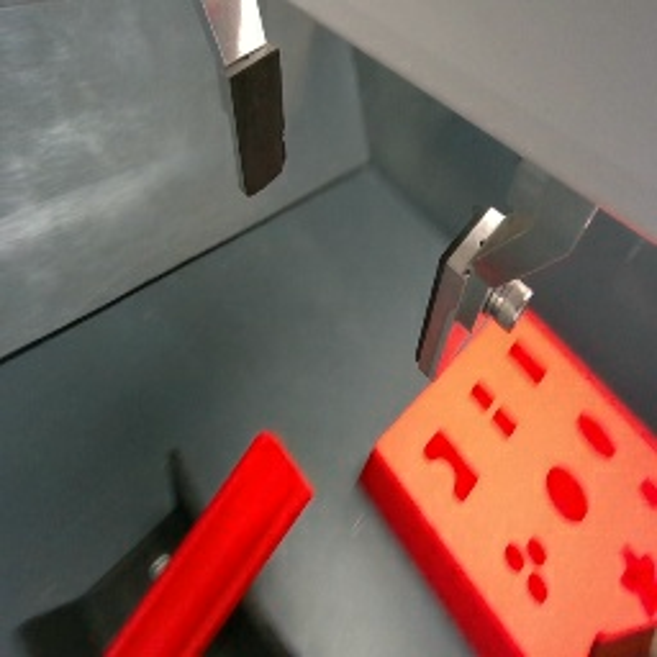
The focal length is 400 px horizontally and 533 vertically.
Quick one: depth of the spot at x=322, y=93? Roughly is fine.

Maybe 0.54 metres.

Guess how far the board near x=527, y=501 is from the lens. Roughly is fine.

Depth: 0.32 metres.

Of the spot at x=347, y=542 and the spot at x=383, y=188, which has the smaller depth?

That would be the spot at x=347, y=542.

From the camera, how far is the spot at x=37, y=378? Roughly is fine.

It's 0.33 metres away.

